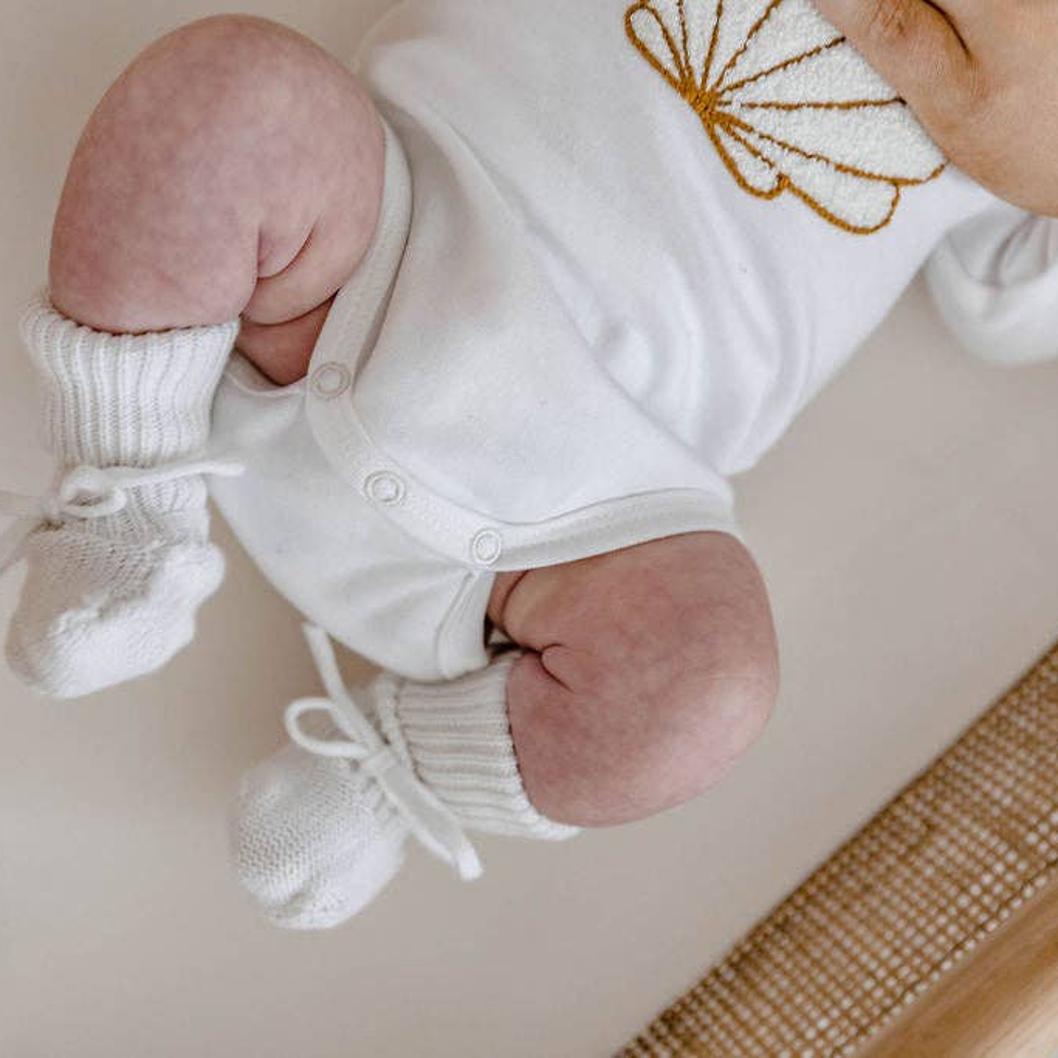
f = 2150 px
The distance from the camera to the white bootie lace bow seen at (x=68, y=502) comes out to 0.546 m.
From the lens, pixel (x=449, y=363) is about 0.551 m away.
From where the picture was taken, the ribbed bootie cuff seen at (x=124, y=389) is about 0.533 m away.
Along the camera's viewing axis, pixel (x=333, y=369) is 0.557 m out.
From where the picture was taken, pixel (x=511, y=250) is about 0.552 m away.
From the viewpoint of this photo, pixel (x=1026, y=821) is 0.603 m away.
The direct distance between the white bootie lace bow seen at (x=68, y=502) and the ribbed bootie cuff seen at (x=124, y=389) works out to 0.034 m.
